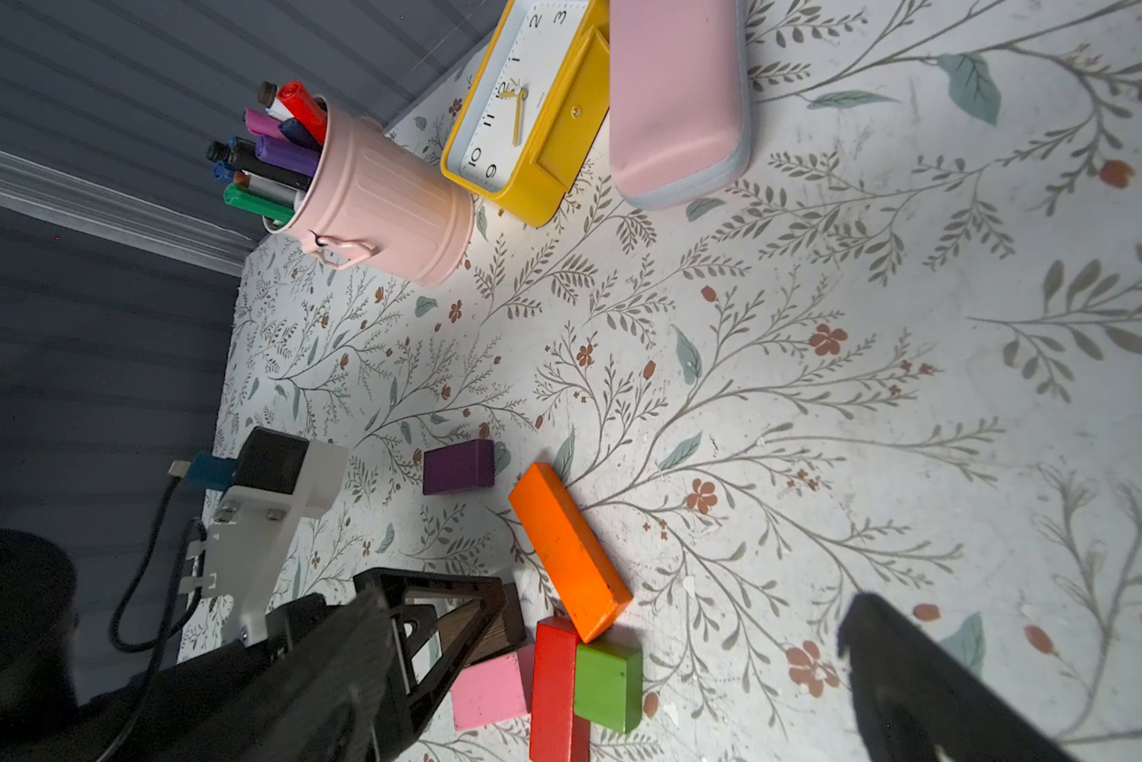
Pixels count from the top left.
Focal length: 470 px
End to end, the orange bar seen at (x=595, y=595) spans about 90 millimeters.
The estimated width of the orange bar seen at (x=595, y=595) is 33 millimeters.
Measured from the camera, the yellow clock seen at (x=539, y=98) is 314 millimeters away.
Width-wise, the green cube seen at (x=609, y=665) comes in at 33 millimeters.
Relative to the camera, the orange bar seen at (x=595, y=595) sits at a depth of 235 millimeters.
